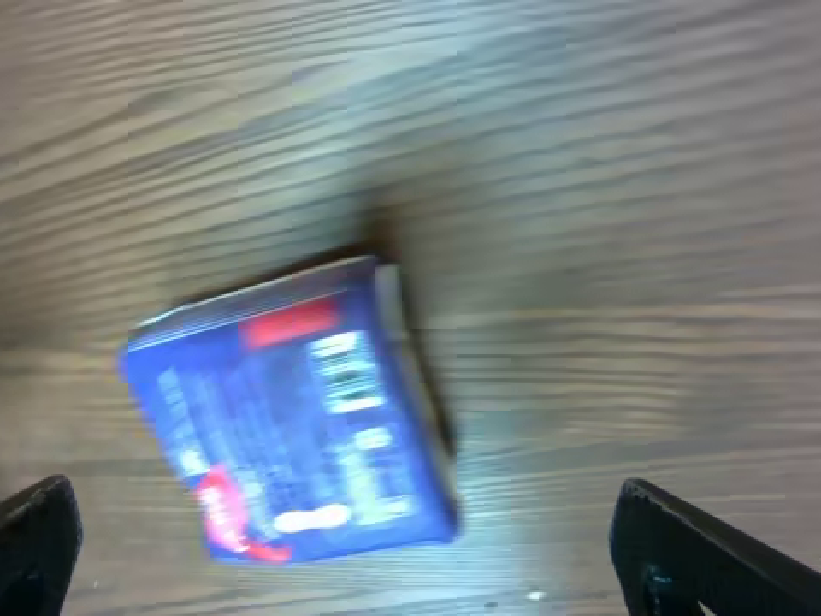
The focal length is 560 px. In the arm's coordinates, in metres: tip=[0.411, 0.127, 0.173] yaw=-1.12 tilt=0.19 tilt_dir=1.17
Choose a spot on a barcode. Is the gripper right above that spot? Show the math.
Barcode: at (341, 353)
Going straight down, the gripper lands at: (387, 288)
Error right in the image ≈ -0.017 m
Error up in the image ≈ -0.023 m
Image right, in the arm's axes = (cos(yaw), sin(yaw)) = (cos(-1.12), sin(-1.12)) = (0.436, -0.900)
Image up, in the arm's axes = (-sin(yaw), cos(yaw)) = (0.900, 0.436)
Move = error right × image right + error up × image up = -0.017 × (0.436, -0.900) + (-0.023) × (0.900, 0.436) = (-0.028, 0.005) m
New position = tip + move = (0.411, 0.127) + (-0.028, 0.005) = (0.383, 0.132) m
Length of the move = √((-0.028)² + 0.005²) = 0.028 m
Lined up (within 0.02 m)? 0.028 ≥ 0.02, so no
